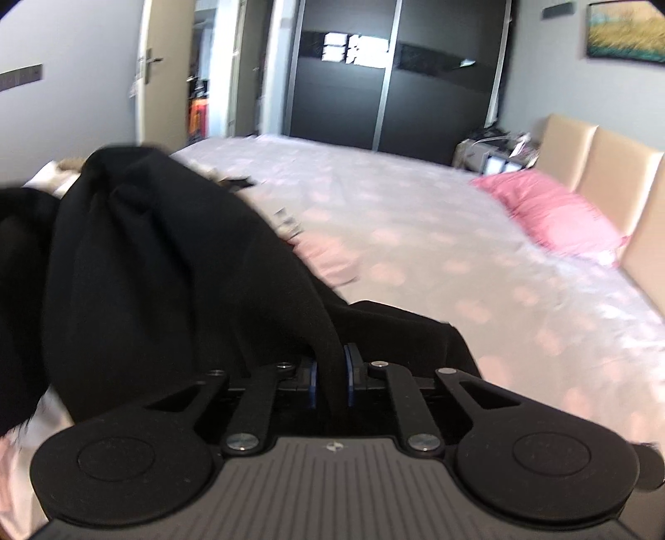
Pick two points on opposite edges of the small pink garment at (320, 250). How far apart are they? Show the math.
Actual size: about 13.5 cm
Endpoints: (298, 233), (355, 278)
Size in the image = sqrt((355 - 298)^2 + (278 - 233)^2) = 73 px
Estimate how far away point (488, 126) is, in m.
2.017
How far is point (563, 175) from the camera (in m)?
1.208
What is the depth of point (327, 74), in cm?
194.0
